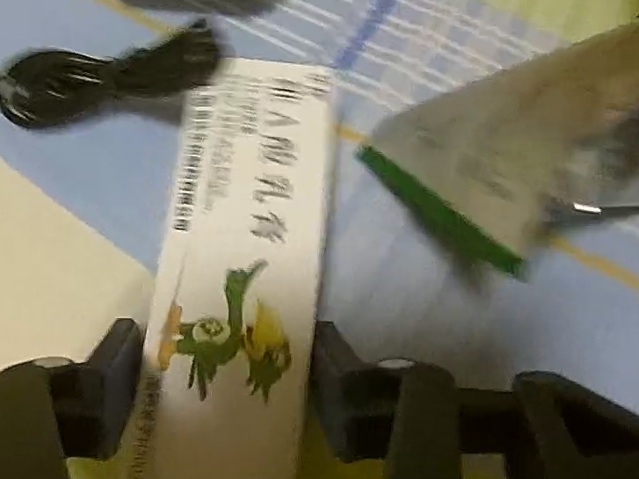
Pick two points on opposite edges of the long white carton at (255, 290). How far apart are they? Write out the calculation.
Real size ≈ 3.9 cm
Edges: (156, 278), (318, 299)
Apparent size = √((318 - 156)² + (299 - 278)²) = 163 px
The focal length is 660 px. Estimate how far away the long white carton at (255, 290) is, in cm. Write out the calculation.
Distance = focal length × real size / apparent size = 660 × 3.9 / 163 = 15.8 cm
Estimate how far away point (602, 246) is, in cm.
16.9
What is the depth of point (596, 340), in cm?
15.7
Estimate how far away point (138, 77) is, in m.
0.186
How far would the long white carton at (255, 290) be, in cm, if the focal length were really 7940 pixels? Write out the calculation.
Distance = focal length × real size / apparent size = 7940 × 3.9 / 163 = 190.0 cm
